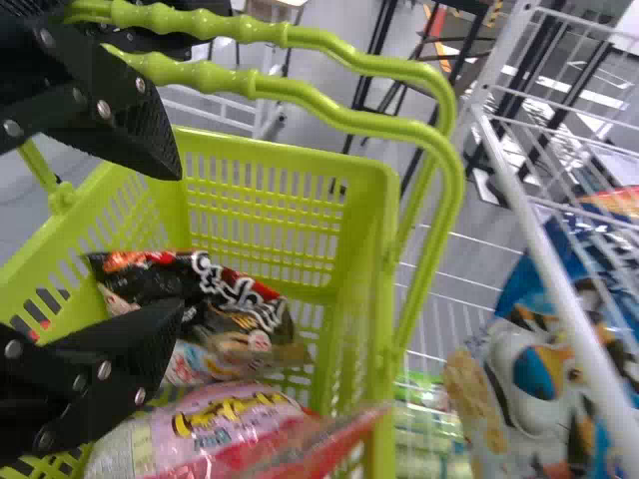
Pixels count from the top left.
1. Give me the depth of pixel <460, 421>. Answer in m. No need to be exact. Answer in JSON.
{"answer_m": 0.44}
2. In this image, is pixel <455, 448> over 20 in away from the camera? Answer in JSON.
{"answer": true}
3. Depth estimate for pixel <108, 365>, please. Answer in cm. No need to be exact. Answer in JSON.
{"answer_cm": 12}
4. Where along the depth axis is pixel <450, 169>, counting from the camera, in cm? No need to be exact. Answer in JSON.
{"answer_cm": 16}
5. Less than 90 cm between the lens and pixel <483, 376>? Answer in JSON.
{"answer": true}
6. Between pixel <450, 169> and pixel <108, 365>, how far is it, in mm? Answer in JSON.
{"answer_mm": 142}
